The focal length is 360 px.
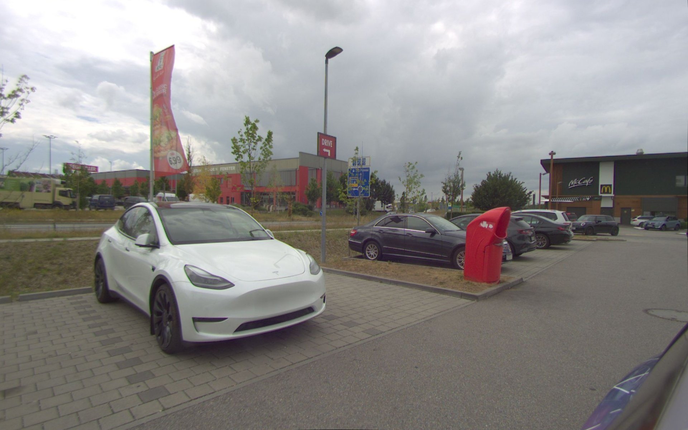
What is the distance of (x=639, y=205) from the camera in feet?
160

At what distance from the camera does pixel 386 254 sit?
34.5 feet

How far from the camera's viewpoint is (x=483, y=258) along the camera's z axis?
7.10 m

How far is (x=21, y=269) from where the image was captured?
10898 millimetres

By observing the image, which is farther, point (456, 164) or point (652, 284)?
point (456, 164)

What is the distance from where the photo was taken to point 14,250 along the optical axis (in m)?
11.4

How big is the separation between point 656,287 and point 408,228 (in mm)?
5356

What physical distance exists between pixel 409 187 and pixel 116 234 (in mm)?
18597

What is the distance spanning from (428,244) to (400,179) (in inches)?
525

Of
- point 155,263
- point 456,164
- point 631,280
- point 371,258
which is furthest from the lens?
point 456,164

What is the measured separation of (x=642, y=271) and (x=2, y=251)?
1842 centimetres

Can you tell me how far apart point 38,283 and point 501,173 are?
45.4 metres

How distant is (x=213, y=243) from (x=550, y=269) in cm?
880

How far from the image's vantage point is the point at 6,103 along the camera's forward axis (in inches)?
351

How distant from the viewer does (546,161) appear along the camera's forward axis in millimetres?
53355

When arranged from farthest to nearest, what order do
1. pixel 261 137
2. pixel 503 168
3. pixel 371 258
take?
1. pixel 503 168
2. pixel 261 137
3. pixel 371 258

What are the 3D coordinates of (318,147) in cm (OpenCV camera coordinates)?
(-61, -174, 1008)

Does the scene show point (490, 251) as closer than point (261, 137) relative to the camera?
Yes

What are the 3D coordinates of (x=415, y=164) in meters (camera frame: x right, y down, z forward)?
(4.93, -2.88, 23.03)

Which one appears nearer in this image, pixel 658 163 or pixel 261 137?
pixel 261 137

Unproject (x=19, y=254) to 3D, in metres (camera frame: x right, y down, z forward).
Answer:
(-10.19, 1.34, 11.35)

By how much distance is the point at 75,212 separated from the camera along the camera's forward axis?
3284cm

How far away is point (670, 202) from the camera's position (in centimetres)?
4617
